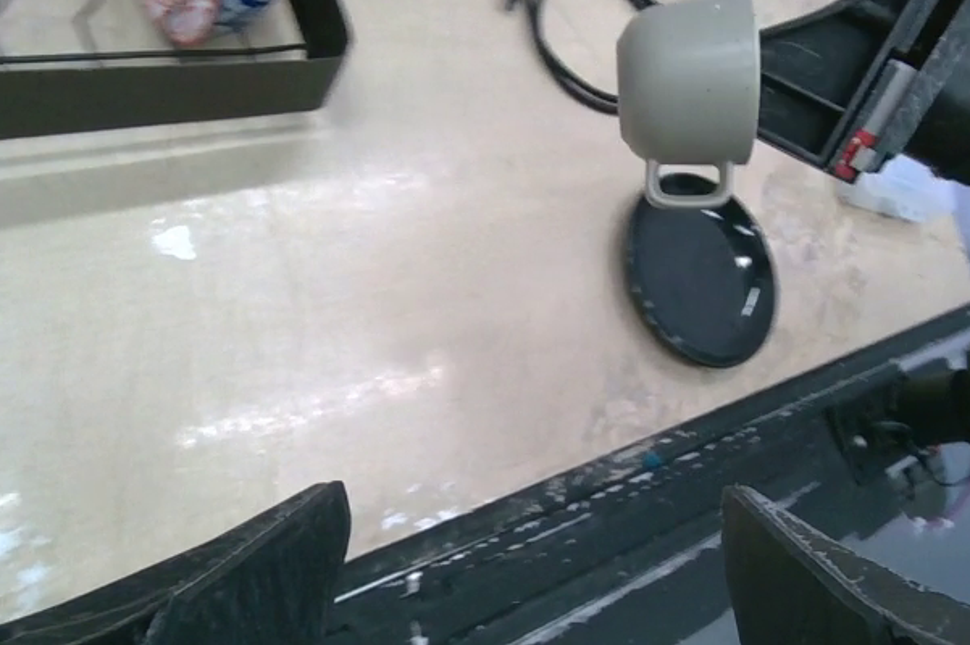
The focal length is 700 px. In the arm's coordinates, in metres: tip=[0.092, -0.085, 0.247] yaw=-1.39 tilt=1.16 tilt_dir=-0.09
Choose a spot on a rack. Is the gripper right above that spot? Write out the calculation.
Rack: at (37, 50)
Spot straight below the gripper: (301, 527)
Gap right in the image ≈ -0.140 m
Gap up in the image ≈ 0.214 m
Image right, in the arm's axes = (cos(yaw), sin(yaw)) = (cos(-1.39), sin(-1.39)) = (0.180, -0.984)
Image up, in the arm's axes = (-sin(yaw), cos(yaw)) = (0.984, 0.180)
Move = gap right × image right + gap up × image up = -0.140 × (0.180, -0.984) + 0.214 × (0.984, 0.180) = (0.185, 0.176) m
Goal = tip + move = (0.092, -0.085) + (0.185, 0.176) = (0.277, 0.091) m
Length of the move = √(0.185² + 0.176²) = 0.255 m
Lined up (within 0.02 m)? 0.255 ≥ 0.02, so no
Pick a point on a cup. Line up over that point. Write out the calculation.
Cup: at (688, 62)
Spot straight below the gripper: (301, 527)
Gap right in the image ≈ 0.084 m
Gap up in the image ≈ 0.168 m
Image right, in the arm's axes = (cos(yaw), sin(yaw)) = (cos(-1.39), sin(-1.39)) = (0.180, -0.984)
Image up, in the arm's axes = (-sin(yaw), cos(yaw)) = (0.984, 0.180)
Move = gap right × image right + gap up × image up = 0.084 × (0.180, -0.984) + 0.168 × (0.984, 0.180) = (0.180, -0.052) m
Goal = tip + move = (0.092, -0.085) + (0.180, -0.052) = (0.272, -0.137) m
Length of the move = √(0.180² + (-0.052)²) = 0.187 m
Lined up before moving (within 0.02 m)? 0.187 ≥ 0.02, so no
